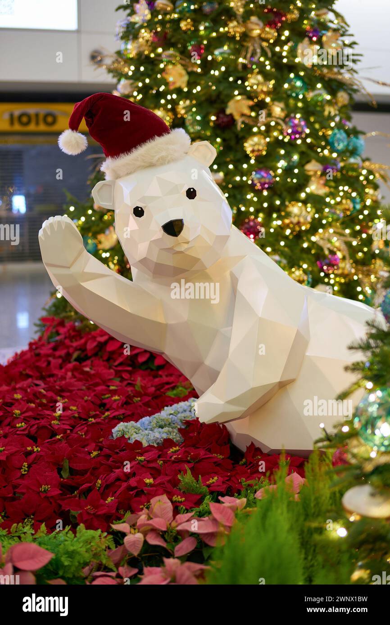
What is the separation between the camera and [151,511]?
1.79m

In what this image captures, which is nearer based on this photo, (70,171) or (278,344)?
(278,344)

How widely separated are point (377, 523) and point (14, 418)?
1.98 metres

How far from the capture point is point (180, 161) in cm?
211

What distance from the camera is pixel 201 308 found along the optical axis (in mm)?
2188

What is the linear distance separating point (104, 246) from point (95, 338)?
0.65m

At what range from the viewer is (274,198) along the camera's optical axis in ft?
13.2

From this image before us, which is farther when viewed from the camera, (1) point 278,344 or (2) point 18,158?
(2) point 18,158

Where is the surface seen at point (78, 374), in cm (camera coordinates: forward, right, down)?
(359, -70, 37)

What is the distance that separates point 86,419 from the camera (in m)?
2.87

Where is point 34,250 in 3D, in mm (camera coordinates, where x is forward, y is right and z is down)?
(13914, -3733, -1450)

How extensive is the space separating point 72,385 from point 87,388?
8 cm

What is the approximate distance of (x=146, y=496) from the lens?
6.31 feet

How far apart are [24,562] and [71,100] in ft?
39.5

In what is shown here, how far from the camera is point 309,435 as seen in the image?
2135 millimetres

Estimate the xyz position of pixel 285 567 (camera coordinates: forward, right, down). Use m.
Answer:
(1.25, 0.19, 0.54)

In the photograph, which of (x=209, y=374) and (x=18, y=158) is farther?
(x=18, y=158)

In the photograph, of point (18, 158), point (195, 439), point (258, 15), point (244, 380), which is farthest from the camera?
point (18, 158)

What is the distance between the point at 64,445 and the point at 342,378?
1.11 meters

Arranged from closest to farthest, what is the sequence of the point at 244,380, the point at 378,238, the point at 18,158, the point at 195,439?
the point at 378,238 → the point at 244,380 → the point at 195,439 → the point at 18,158

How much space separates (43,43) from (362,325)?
9039mm

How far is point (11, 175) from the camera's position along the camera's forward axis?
44.8ft

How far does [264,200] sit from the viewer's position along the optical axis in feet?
13.1
